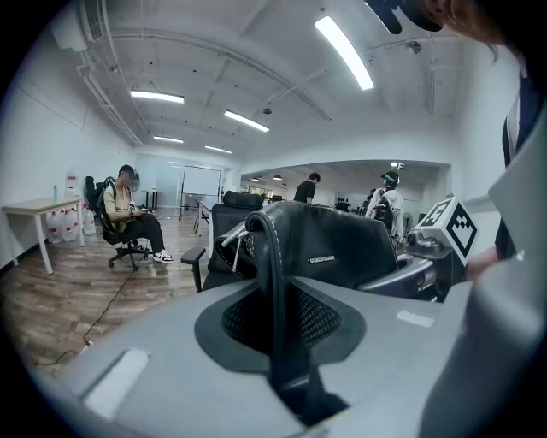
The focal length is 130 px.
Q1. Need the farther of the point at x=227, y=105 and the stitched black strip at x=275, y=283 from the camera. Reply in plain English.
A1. That's the point at x=227, y=105.

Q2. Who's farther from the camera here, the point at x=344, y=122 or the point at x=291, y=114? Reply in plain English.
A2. The point at x=291, y=114 is the farther one.

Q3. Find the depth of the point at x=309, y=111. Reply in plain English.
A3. It's about 2.8 m away.

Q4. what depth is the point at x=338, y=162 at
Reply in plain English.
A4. I'd say 2.8 m.

